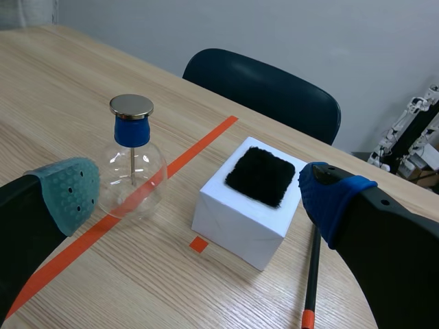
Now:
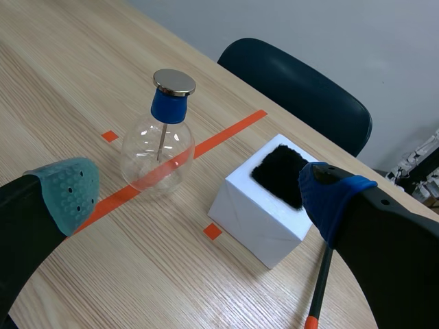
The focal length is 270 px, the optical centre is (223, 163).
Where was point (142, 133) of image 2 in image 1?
[111, 161]
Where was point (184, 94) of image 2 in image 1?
[143, 116]
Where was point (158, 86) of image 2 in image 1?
[115, 113]
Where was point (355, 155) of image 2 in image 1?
[331, 143]
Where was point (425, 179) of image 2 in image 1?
[407, 153]
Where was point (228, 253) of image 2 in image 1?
[218, 263]
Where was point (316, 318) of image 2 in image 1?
[312, 310]
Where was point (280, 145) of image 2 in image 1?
[250, 148]
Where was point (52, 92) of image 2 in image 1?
[17, 135]
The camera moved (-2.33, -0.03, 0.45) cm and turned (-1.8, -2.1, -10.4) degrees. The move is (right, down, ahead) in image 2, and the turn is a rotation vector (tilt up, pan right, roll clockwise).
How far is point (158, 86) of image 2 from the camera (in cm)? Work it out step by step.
Match in image 1: (115, 113)
Lens distortion: small
With the camera's turn undone = (115, 113) rotated by (1.8, 2.1, 10.4) degrees = (137, 87)
Shift in x = 137 - 158 = -21 px
Pixels from centre = 137 - 223 = -86 px
Depth = (focal length · move right - pixels from centre · move ahead) / shift = (270 · (-2.33) - (-86) · 0.45) / (-21) = (-629.1 - (-38.7)) / (-21) = -590.4 / (-21) = 28.1 cm
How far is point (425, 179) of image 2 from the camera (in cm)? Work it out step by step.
Match in image 1: (407, 153)
Lens distortion: small
With the camera's turn undone = (407, 153) rotated by (1.8, 2.1, 10.4) degrees = (421, 179)
Shift in x = 421 - 425 = -4 px, too small to triangulate
Depth ≈ 160.8 cm
